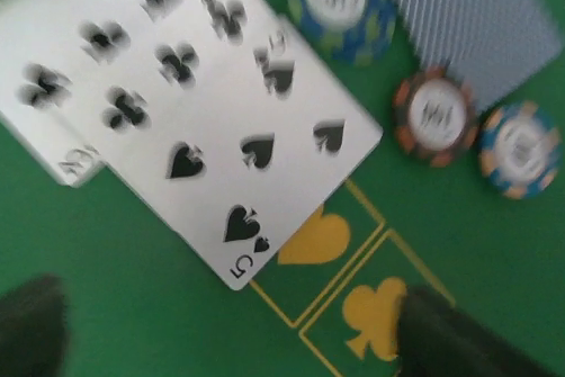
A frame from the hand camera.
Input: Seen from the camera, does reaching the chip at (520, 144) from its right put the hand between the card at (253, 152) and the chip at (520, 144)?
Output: no
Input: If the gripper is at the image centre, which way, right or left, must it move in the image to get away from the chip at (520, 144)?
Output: left
